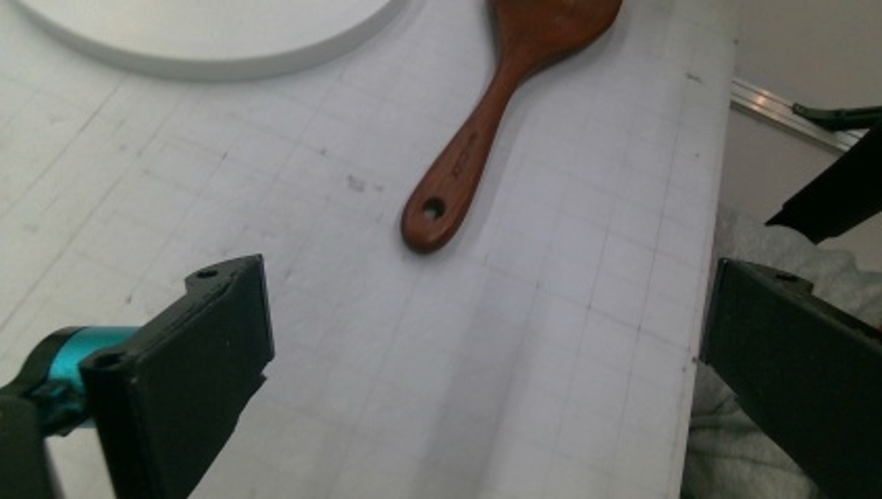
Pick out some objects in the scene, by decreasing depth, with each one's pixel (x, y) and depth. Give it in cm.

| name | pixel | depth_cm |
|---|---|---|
| gray cloth | [729, 456] | 27.2 |
| brown wooden spatula | [533, 36] | 22.2 |
| white round plate | [173, 38] | 19.4 |

